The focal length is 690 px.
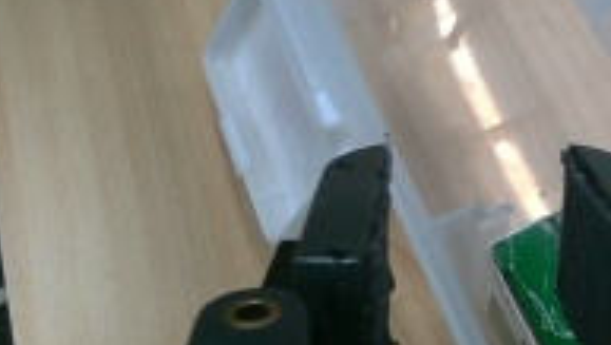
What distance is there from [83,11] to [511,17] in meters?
0.18

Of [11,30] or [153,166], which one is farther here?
[11,30]

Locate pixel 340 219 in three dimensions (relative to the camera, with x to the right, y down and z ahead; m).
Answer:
(0.005, 0.006, 0.085)

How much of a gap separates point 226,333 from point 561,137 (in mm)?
200

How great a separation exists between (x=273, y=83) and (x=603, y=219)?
0.13m

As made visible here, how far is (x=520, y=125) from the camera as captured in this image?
0.803 feet

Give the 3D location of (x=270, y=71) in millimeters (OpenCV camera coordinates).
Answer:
(-9, -29, 202)

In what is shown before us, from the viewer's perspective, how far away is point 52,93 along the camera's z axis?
29.3 centimetres

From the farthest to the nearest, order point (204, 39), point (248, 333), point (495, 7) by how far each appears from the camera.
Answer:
point (204, 39), point (495, 7), point (248, 333)

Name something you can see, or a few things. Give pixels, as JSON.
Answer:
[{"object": "green packet", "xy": [542, 283]}]

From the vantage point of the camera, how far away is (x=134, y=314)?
0.25 m

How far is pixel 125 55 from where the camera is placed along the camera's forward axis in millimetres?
294

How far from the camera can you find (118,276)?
0.26m

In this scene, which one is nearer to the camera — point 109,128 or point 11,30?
point 109,128

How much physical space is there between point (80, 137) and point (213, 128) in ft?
0.17

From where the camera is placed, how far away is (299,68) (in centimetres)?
16.1

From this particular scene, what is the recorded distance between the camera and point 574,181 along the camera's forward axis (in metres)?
0.09

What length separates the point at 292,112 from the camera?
0.638ft
